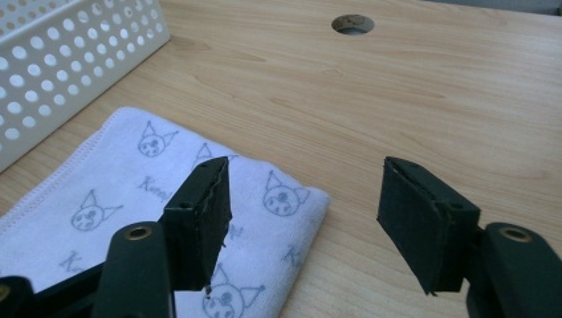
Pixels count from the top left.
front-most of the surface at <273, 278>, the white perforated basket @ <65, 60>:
The surface at <273, 278>.
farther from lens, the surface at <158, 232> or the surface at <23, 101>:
The surface at <23, 101>.
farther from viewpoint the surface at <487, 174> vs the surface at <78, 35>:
The surface at <78, 35>.
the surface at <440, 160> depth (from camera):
8.2 inches.
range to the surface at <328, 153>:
8.7 inches.
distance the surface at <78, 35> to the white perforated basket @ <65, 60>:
1.0 inches.
